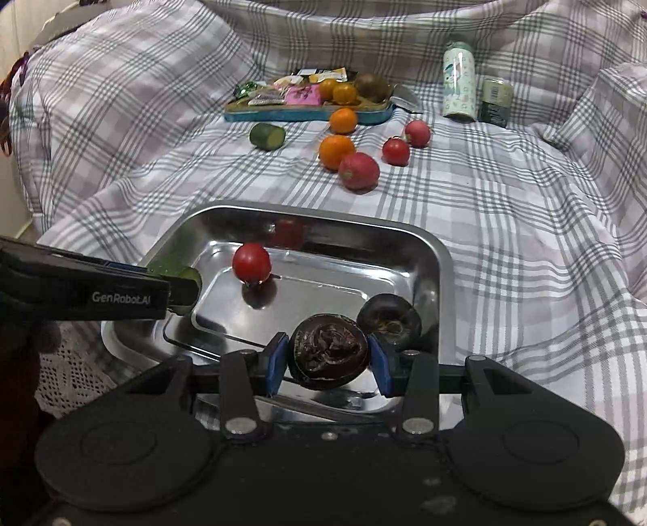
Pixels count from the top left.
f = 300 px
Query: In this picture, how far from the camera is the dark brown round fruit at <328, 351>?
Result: 12.5 centimeters
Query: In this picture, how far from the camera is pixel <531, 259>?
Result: 23.5 centimeters
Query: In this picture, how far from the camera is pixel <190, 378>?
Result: 7.8 centimeters
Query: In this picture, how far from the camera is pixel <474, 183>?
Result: 31.6 centimeters
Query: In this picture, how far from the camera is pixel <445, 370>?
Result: 9.1 centimeters
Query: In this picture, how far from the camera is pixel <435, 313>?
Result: 19.8 centimeters
